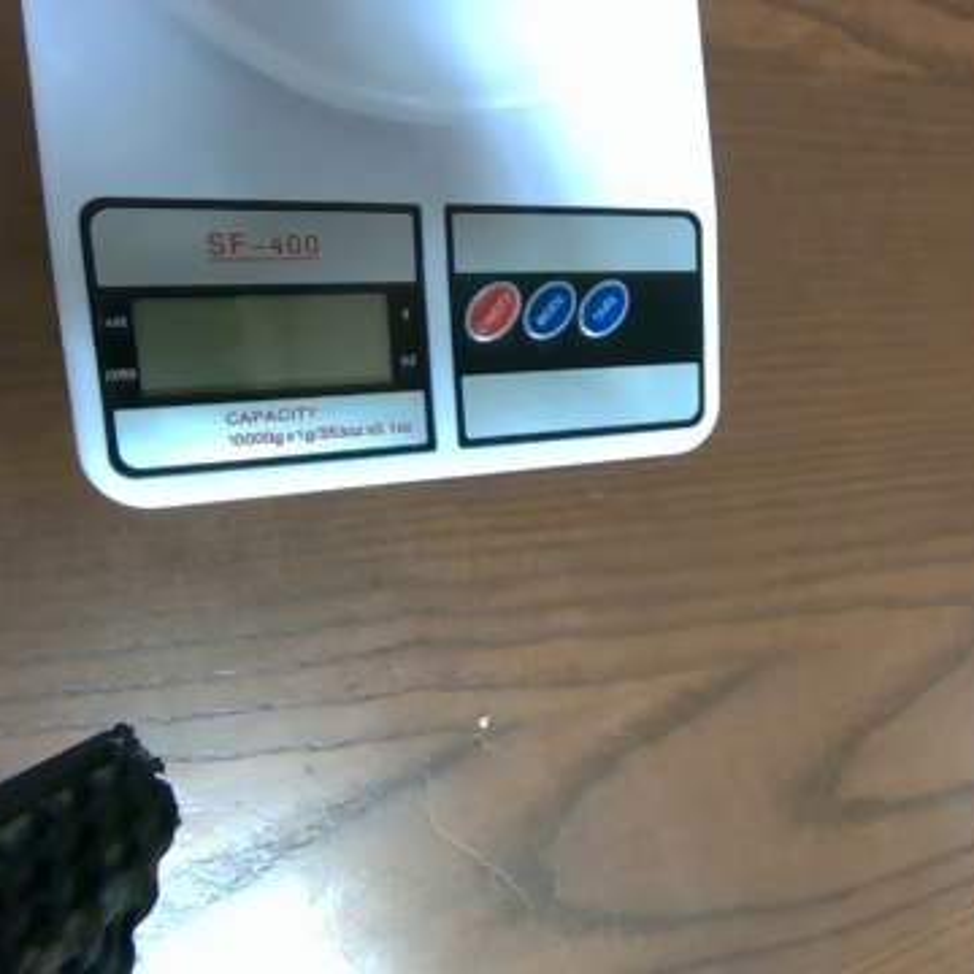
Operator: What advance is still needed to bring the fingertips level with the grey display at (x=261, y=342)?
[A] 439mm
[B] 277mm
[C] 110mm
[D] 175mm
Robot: C
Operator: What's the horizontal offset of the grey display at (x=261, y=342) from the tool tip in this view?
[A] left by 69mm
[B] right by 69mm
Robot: A
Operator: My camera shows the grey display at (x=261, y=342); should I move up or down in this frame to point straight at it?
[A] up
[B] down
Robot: A
